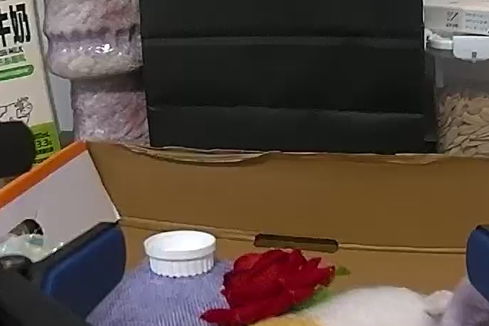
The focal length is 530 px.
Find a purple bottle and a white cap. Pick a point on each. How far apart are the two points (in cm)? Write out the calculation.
Purple bottle: at (162, 309), depth ≈ 24.7 cm
White cap: at (181, 254), depth ≈ 27.7 cm
Offset in the image plane ≈ 2.2 cm
Depth offset = 27.7 - 24.7 = 3.0 cm
Total distance = √(offset in the image plane² + depth offset²) = √(2.2² + 3.0²) = 3.7 cm
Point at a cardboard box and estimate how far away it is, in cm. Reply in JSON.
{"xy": [316, 188], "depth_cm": 34.1}
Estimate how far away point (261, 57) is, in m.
0.45
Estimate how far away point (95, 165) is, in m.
0.38
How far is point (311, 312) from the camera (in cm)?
20.8
